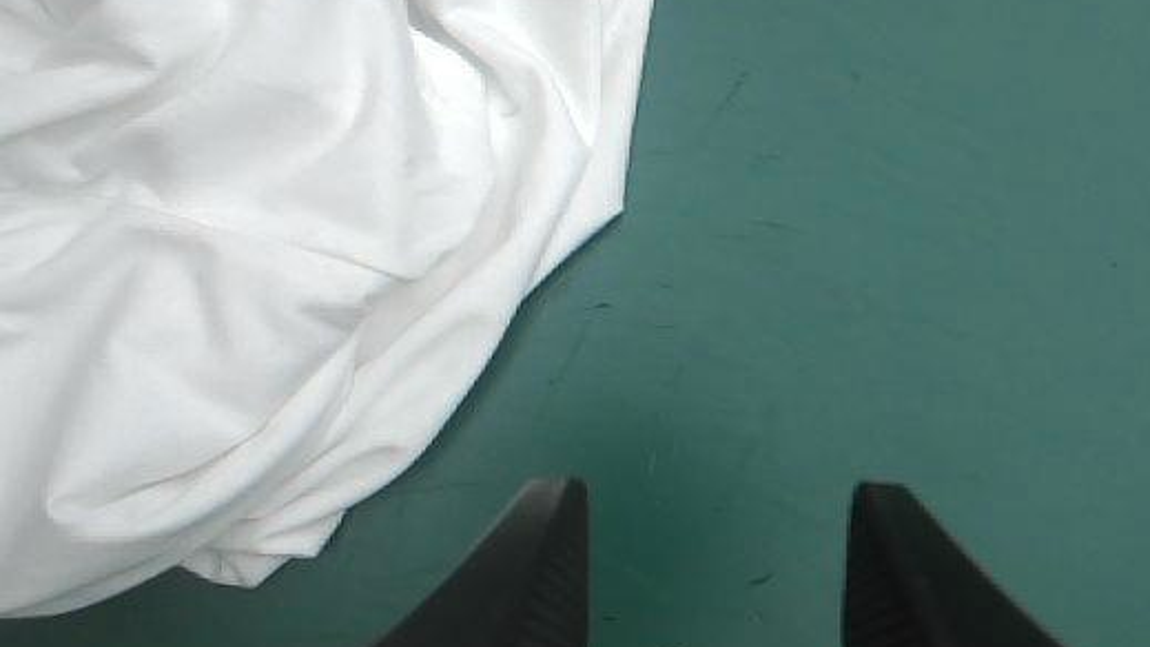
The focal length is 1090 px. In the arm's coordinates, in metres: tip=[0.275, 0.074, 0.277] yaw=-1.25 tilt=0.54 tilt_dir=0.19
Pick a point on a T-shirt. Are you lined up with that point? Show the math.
T-shirt: pixel (269, 169)
Where the gripper would land: (650, 502)
Error right in the image ~ -0.101 m
Error up in the image ~ 0.082 m
Image right, in the arm's axes = (cos(yaw), sin(yaw)) = (cos(-1.25), sin(-1.25)) = (0.315, -0.949)
Image up, in the arm's axes = (-sin(yaw), cos(yaw)) = (0.949, 0.315)
Move = error right * image right + error up * image up = -0.101 * (0.315, -0.949) + 0.082 * (0.949, 0.315) = (0.046, 0.122) m
Goal = tip + move = (0.275, 0.074) + (0.046, 0.122) = (0.321, 0.196) m
Distance to move = sqrt(0.046**2 + 0.122**2) = 0.130 m
Lined up (within 0.02 m)? 0.130 >= 0.02, so no
